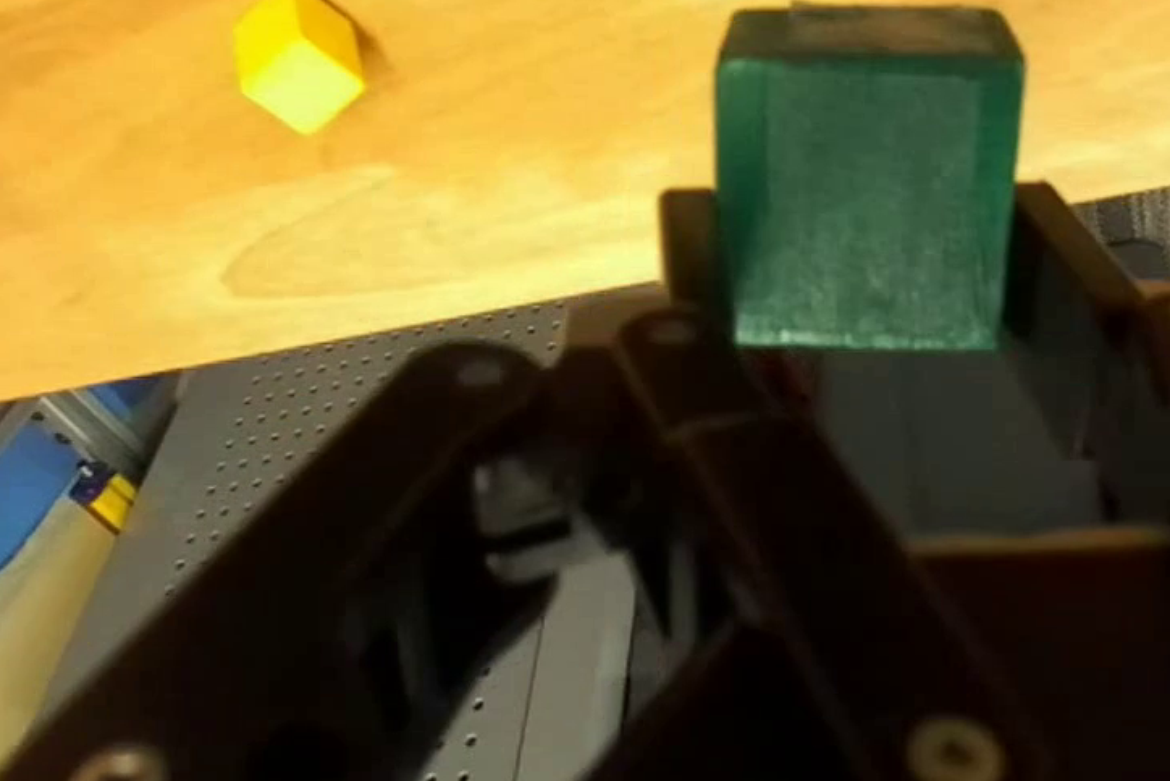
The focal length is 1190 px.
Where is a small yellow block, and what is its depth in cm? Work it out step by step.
Pixel: (299, 59)
Edge pixels: (248, 8), (348, 107)
Apparent span = √((348 - 248)² + (107 - 8)²) = 141 px
True span ≈ 3.6 cm
Depth = focal length × true span / apparent span = 1190 × 3.6 / 141 = 30.4 cm
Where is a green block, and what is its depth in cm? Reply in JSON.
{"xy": [868, 178], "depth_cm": 14.4}
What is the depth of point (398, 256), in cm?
37.0
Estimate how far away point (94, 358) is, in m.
0.427
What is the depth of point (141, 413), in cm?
125.1
